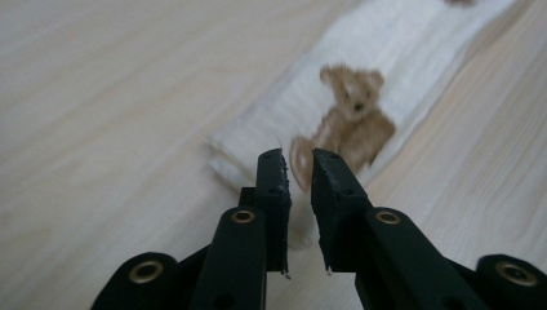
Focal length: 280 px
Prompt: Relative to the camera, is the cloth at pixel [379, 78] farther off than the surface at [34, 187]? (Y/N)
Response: Y

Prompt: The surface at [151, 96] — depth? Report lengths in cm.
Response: I'd estimate 17.0 centimetres.

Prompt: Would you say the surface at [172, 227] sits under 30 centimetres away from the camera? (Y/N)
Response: Y

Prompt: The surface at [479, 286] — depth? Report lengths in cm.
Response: Close to 5.6 centimetres.

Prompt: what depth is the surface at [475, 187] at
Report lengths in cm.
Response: Looks like 14.5 centimetres.

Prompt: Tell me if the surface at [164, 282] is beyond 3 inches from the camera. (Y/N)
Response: N

